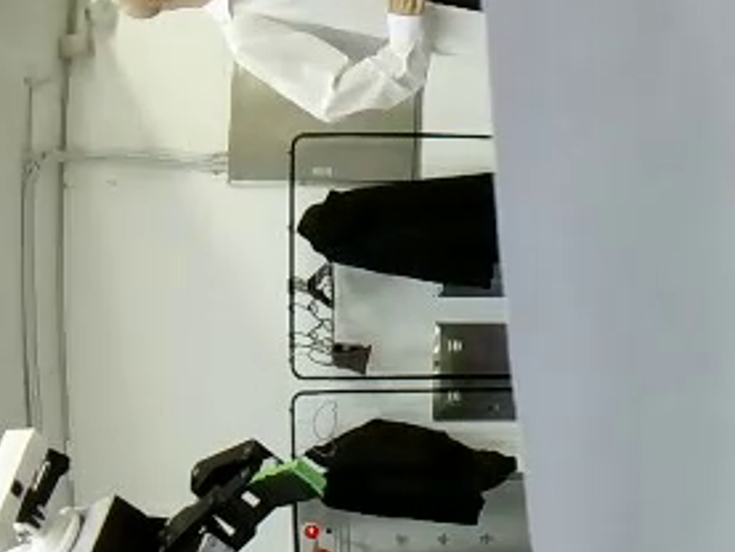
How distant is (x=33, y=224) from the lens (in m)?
3.471

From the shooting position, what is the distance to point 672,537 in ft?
0.476

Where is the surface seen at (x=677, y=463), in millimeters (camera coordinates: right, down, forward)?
(48, 29, 143)

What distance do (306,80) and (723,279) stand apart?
1.780m

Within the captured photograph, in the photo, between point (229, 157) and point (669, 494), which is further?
point (229, 157)

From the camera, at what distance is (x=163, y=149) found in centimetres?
362.7

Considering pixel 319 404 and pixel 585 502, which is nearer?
pixel 585 502

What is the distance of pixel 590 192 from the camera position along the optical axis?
0.437 feet

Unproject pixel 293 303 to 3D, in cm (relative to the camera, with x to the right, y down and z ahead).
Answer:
(-28.0, 9.8, 358.5)

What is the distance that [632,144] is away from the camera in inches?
5.26

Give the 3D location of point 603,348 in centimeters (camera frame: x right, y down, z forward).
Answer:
(3.4, 1.0, 13.7)

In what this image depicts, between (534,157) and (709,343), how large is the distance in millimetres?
41

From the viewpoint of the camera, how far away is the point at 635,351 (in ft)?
0.453

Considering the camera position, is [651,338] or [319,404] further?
[319,404]

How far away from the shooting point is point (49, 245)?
3576mm

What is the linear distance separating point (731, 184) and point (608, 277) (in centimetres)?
2.5

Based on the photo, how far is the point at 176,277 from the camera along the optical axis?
3658 millimetres

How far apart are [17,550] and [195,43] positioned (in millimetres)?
3251

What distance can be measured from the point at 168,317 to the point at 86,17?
121.8cm

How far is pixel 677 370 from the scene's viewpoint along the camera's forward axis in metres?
0.140

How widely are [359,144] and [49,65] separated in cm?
121.5
